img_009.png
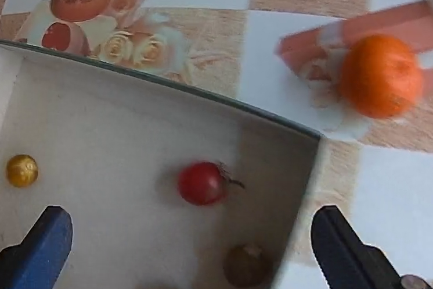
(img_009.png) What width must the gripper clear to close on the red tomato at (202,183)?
The width of the red tomato at (202,183) is 24 millimetres.

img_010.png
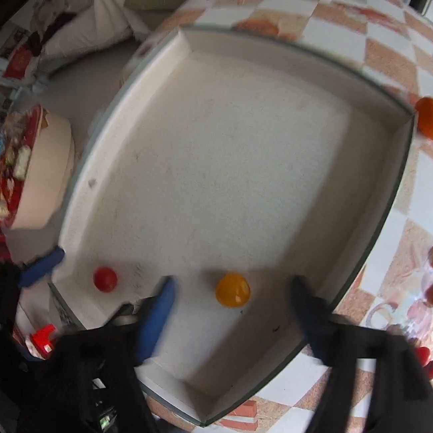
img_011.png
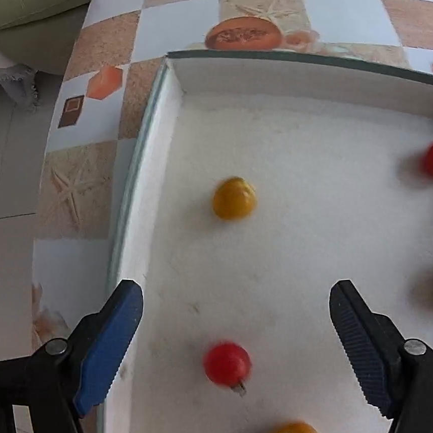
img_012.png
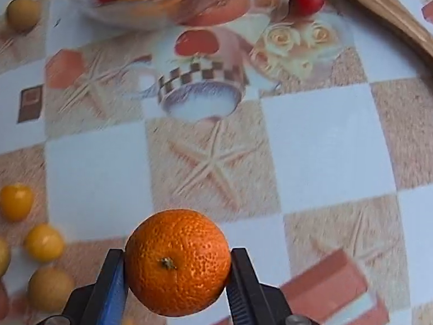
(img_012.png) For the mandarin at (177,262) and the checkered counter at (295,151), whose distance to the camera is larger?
Given the mandarin at (177,262) and the checkered counter at (295,151), the farther one from the lens is the checkered counter.

